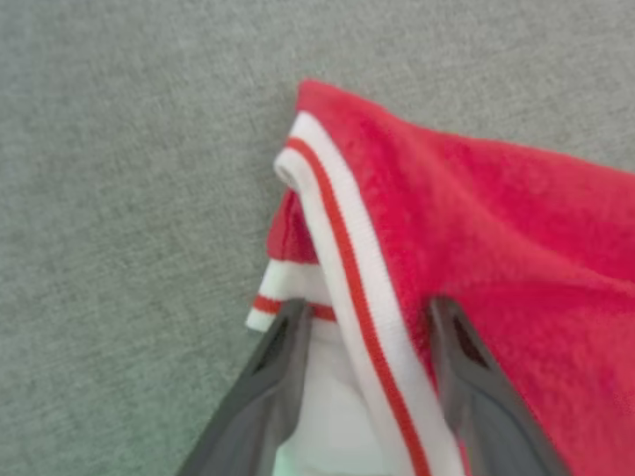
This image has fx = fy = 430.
How far is point (387, 142) from where the picture was taken (millimeters)?
=> approximately 104 millimetres
How far from the camera would you say point (581, 210) is (millimeters)?
=> approximately 104 millimetres
Estimate how far from the lens point (537, 319) is. Answer in millimeters.
=> approximately 99 millimetres
Report the depth value at point (108, 169). Answer in millimeters.
=> approximately 104 millimetres
Point (493, 25) is how far from the camera (millimeters)?
=> approximately 124 millimetres
what is distance of point (61, 268) to the camera
Answer in millimeters.
=> approximately 99 millimetres
